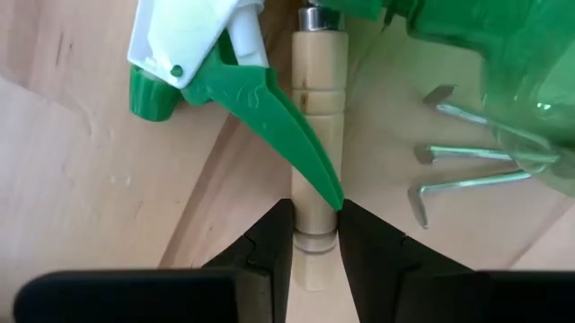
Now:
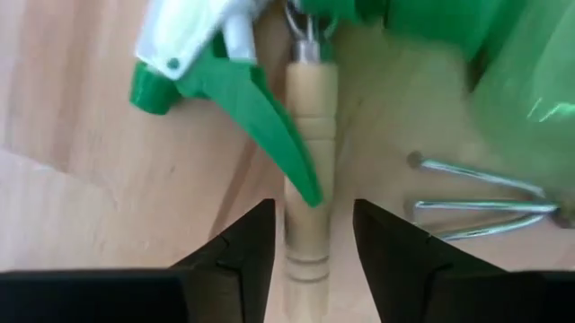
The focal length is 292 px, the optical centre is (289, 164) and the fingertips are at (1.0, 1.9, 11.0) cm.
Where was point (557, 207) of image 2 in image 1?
[560, 159]
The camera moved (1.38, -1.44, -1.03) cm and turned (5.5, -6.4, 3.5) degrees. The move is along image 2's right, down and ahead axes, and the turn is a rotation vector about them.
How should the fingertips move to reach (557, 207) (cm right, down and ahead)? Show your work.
Same point in image 1: (560, 159)
Lens distortion: small
Corrected for the turn = (560, 159) rotated by (-5.5, 6.4, -3.5) degrees = (628, 169)
Disparity in x = 628 - 557 = 71 px
Pixels from centre = 628 - 289 = 339 px
Depth = (focal length * move right - pixels from centre * move ahead) / disparity = (292 * 1.38 - 339 * (-1.03)) / 71 = (402.96 - (-349.17)) / 71 = 752.13 / 71 = 10.6 cm
Right of the camera ~ 9.9 cm
Down from the camera ~ 1.6 cm
From the fingertips = (right, down, depth) - fingertips = (9.9, 1.6, 10.6) - (1.0, 1.9, 11.0) = (8.9, -0.3, -0.4) cm
Would closing now pinch that exact spot? no
